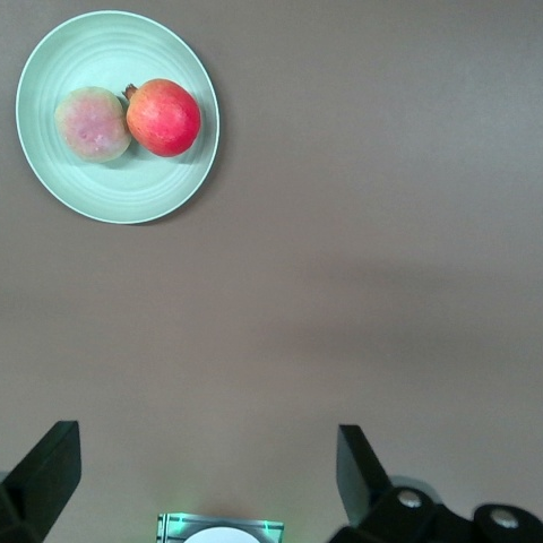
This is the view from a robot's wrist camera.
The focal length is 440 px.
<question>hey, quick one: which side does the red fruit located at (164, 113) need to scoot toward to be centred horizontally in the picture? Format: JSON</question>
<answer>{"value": "right"}</answer>
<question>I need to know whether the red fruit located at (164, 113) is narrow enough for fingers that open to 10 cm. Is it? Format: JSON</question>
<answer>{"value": true}</answer>
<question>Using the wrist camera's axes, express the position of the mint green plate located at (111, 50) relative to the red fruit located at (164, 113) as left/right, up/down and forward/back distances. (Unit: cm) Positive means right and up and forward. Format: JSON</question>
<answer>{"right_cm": -6.8, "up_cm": 8.8, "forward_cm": 4.6}</answer>
